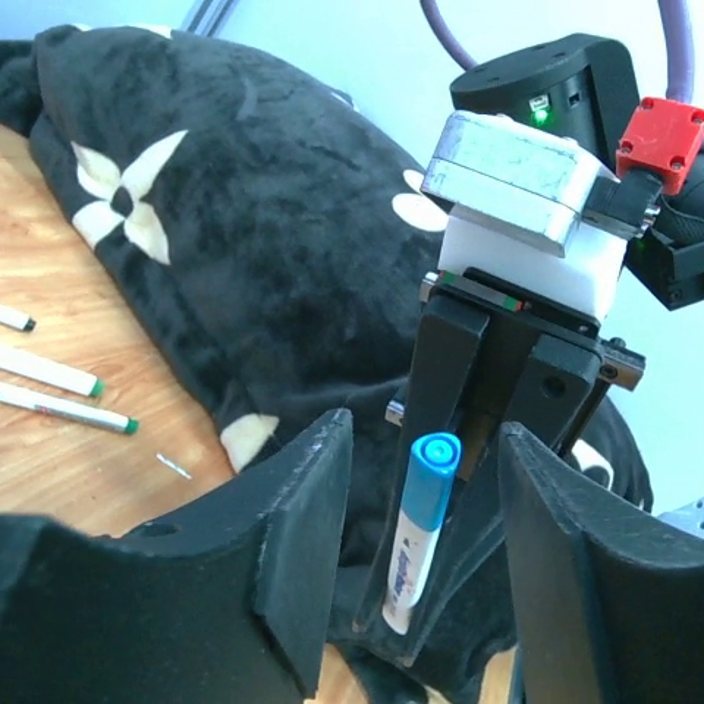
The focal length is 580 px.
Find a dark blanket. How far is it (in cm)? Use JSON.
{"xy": [261, 226], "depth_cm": 41.7}
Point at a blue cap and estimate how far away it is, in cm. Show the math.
Pixel: (434, 453)
Opposite edges: (406, 476), (452, 485)
Size in pixels = sqrt((452 - 406)^2 + (485 - 476)^2) = 47 px
Real size: about 1.2 cm
Depth = focal length * real size / size in pixels = 580 * 1.2 / 47 = 14.8 cm
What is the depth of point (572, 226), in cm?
14.7
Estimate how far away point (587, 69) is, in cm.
21.8
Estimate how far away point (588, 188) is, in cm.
14.2
